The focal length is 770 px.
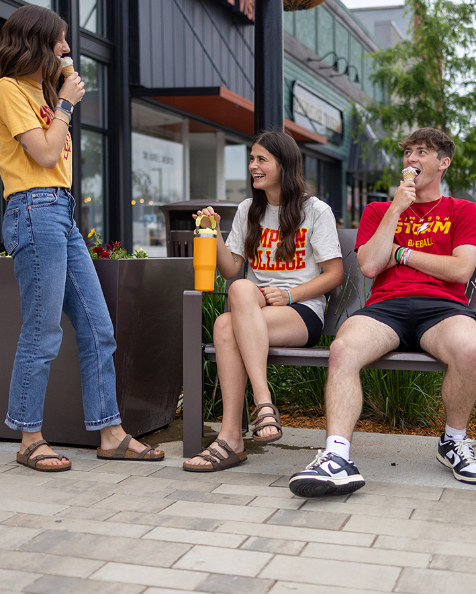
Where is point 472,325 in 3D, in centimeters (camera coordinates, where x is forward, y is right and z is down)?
(318, 96, 12)

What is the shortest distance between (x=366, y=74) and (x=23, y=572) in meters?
24.1

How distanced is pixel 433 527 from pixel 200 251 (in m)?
1.52

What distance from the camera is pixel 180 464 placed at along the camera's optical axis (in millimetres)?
3395

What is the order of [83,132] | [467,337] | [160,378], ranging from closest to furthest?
[467,337], [160,378], [83,132]

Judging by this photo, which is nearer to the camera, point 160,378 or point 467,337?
point 467,337

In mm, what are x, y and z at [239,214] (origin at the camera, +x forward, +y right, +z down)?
(3825, 7, -407)

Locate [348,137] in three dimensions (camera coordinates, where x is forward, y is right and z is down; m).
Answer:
(22.15, 3.16, -4.57)

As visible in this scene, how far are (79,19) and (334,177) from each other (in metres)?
13.3

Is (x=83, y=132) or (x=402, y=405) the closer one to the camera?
(x=402, y=405)

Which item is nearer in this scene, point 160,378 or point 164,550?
point 164,550

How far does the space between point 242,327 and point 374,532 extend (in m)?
1.06

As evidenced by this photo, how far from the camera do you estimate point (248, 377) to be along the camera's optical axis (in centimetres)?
351

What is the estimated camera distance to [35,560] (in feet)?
7.57

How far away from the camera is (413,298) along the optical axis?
340 centimetres

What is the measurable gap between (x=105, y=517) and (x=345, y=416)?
0.98 m

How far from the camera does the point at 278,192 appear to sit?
12.2ft

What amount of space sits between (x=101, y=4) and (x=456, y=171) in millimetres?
7432

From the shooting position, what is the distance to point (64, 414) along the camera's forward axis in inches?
145

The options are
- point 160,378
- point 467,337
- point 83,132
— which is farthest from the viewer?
point 83,132

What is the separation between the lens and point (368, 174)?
2463 centimetres

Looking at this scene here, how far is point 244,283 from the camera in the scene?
335cm

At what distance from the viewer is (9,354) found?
146 inches
